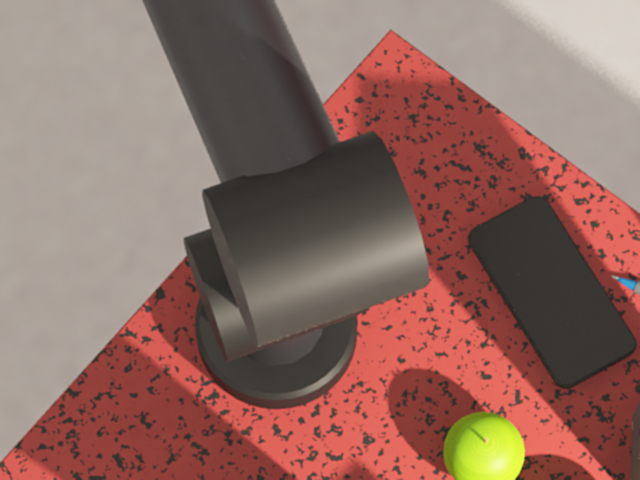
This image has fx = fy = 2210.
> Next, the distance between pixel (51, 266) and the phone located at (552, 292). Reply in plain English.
As the crow flies, pixel (51, 266) to the phone located at (552, 292) is 1.11 meters.
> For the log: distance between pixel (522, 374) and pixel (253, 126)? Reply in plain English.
In the real scene, pixel (522, 374) and pixel (253, 126) are separated by 0.55 meters, point to point.
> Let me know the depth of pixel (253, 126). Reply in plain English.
The camera is separated from pixel (253, 126) by 1.30 meters.
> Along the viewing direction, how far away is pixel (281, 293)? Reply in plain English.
From the viewpoint of this photo, pixel (281, 293) is 1.26 meters away.
